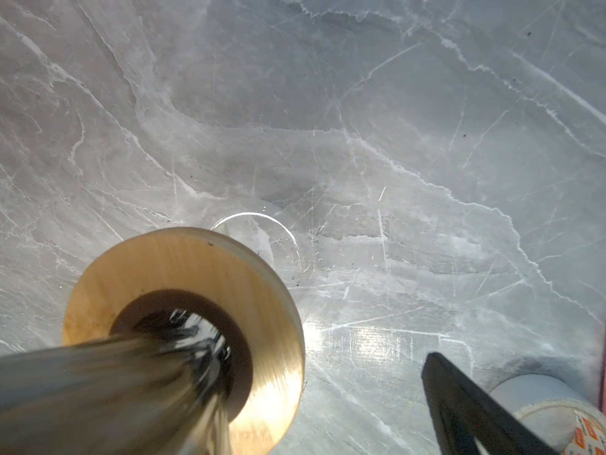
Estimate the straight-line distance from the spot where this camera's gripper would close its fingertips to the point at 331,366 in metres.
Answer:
0.158

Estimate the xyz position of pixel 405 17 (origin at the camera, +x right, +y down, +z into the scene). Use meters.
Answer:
(0.074, -0.143, 0.184)

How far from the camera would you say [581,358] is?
220mm

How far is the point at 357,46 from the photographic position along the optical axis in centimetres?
18.8

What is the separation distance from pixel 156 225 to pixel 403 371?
0.248 m

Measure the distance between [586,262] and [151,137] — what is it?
1.188 feet

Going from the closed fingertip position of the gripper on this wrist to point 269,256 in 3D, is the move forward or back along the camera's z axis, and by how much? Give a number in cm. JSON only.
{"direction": "forward", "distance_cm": 12.5}

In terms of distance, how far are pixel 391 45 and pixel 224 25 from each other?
0.417 feet

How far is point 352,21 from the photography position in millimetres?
186

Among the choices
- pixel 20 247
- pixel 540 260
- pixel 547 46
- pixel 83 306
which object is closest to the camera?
pixel 83 306

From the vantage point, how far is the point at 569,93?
0.613 ft

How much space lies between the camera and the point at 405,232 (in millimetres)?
210

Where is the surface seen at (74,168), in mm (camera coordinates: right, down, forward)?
(-200, -48, 216)

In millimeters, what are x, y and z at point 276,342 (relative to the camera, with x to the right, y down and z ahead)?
(-10, 40, 97)

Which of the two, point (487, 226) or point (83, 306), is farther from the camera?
point (487, 226)

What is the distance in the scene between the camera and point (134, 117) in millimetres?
206

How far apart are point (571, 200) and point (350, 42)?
202 millimetres

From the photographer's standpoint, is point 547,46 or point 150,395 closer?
point 150,395

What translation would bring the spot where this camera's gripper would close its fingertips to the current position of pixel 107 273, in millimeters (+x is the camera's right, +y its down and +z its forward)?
(-72, -31, 1)

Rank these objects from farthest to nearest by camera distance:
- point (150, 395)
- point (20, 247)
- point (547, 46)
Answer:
point (20, 247) → point (547, 46) → point (150, 395)

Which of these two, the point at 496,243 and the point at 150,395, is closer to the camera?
the point at 150,395

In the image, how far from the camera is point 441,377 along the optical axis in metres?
0.087

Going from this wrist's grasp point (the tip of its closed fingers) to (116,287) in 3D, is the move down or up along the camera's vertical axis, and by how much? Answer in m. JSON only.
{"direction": "up", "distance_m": 0.026}

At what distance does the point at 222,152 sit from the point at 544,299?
28.6 centimetres

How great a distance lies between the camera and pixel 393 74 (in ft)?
0.625

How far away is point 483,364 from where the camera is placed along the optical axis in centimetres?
22.6

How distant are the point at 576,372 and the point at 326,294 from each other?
21.8 cm
